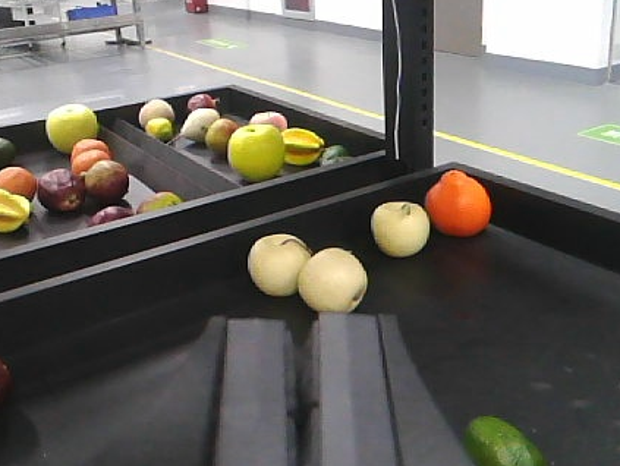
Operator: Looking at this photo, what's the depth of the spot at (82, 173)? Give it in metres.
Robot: It's roughly 1.279 m from the lens.
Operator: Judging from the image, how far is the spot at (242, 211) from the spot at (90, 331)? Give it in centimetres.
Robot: Straight line: 30.7 cm.
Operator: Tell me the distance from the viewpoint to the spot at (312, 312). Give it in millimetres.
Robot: Looks like 897 mm.
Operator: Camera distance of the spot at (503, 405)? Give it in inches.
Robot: That's 28.2 in.
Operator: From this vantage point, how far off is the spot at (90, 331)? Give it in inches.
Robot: Roughly 35.0 in from the viewpoint.
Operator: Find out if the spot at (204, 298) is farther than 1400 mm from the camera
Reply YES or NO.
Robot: NO
